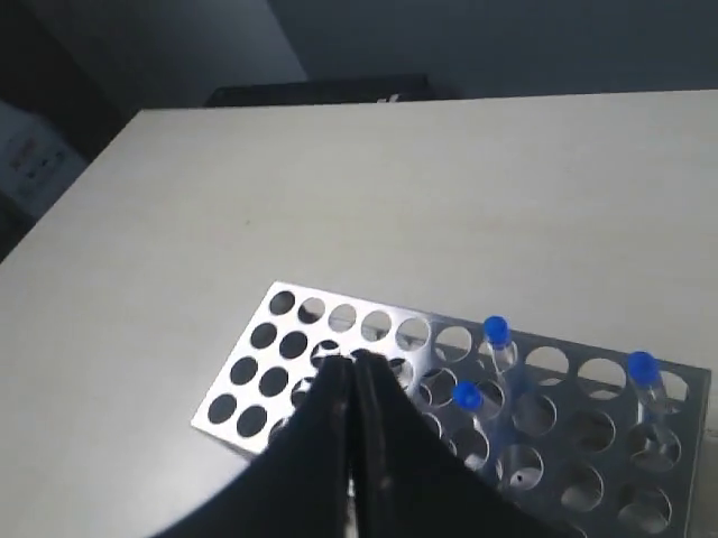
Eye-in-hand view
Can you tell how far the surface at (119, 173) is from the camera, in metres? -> 0.835 m
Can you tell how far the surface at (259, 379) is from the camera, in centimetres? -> 35.6 cm
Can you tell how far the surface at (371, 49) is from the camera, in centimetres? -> 102.1 cm
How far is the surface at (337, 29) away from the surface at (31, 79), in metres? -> 1.092 m
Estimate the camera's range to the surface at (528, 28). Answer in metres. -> 0.820 m
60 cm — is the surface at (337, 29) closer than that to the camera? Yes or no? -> no
